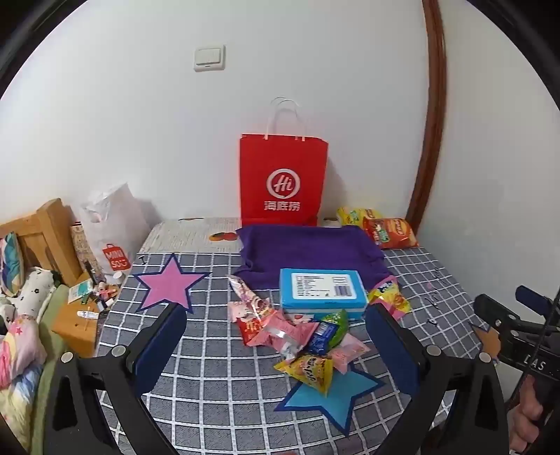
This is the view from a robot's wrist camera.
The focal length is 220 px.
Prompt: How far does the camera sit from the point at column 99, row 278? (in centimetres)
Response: 59.2

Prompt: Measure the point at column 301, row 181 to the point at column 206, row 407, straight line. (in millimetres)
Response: 536

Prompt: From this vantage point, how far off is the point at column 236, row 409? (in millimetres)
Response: 228

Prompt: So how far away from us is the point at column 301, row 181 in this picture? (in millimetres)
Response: 549

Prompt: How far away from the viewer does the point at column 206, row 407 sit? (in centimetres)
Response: 22.3

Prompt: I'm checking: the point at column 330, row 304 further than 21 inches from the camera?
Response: No

